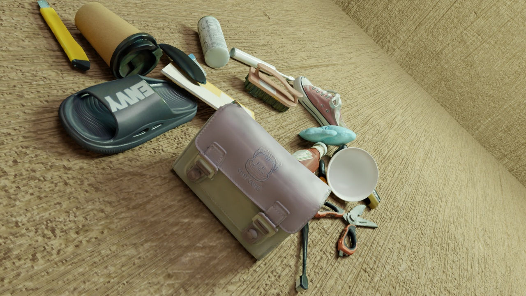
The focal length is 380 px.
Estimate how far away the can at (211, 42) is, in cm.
90.4
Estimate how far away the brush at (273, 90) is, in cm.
91.9
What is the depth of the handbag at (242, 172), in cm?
55.4
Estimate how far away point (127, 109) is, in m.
0.541
